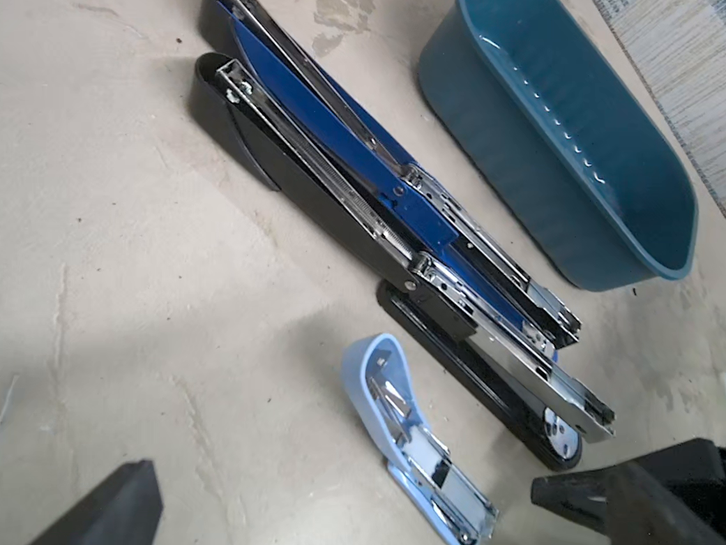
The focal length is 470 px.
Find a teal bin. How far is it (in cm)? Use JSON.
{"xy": [553, 224], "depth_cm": 32.7}
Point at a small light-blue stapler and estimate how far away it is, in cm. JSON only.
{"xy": [416, 442], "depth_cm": 21.1}
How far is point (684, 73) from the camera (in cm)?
66.4
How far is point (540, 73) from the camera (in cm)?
42.9
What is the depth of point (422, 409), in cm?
24.0
